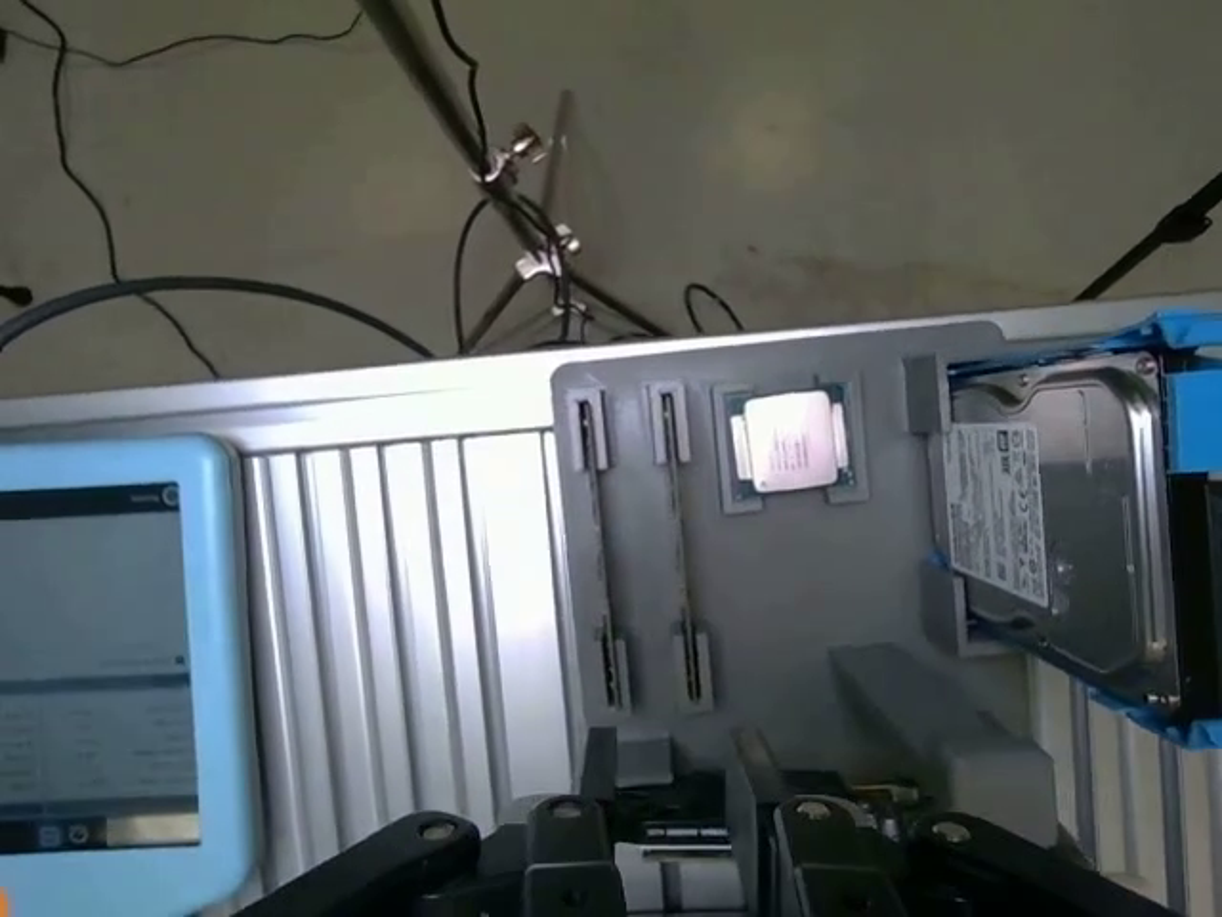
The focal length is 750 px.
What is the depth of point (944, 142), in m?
1.190
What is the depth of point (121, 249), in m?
1.237
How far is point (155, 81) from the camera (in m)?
1.230
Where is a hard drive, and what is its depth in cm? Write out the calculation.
Location: (1058, 545)
Edge pixels: (1048, 366), (1071, 673)
Size in the image = √((1071 − 1048)² + (673 − 366)²) = 308 px
Actual size ≈ 10.0 cm
Depth = focal length × actual size / size in the image = 750 × 10.0 / 308 = 24.4 cm
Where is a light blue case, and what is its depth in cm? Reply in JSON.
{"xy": [163, 879], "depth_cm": 33.1}
